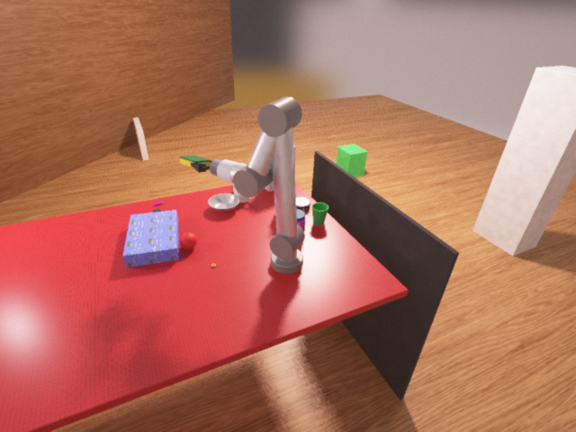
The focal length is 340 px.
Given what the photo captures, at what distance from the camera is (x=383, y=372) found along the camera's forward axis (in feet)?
5.741

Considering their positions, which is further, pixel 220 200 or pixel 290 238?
pixel 220 200

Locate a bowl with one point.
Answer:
(223, 202)

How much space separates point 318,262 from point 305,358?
0.817m

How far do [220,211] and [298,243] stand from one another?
19.29 inches

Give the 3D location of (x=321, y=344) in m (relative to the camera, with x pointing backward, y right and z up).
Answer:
(-1.927, 0.191, -0.724)

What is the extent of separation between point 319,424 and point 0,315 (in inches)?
51.99

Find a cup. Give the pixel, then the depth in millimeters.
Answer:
(318, 214), 1460 millimeters

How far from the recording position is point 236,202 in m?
1.605

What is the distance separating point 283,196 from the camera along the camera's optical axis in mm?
1093

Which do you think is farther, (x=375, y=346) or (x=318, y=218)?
(x=375, y=346)

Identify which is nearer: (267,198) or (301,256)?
(301,256)

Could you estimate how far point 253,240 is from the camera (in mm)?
1390

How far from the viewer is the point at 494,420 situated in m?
1.601

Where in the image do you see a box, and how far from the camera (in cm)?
(152,238), 129.1 cm

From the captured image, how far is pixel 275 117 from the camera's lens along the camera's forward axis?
0.950 meters

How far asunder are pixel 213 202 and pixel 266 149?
26.20 inches

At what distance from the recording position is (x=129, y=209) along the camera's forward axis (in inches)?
61.55

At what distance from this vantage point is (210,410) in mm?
1600

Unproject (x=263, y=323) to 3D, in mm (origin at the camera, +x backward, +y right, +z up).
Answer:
(-1040, -75, -328)
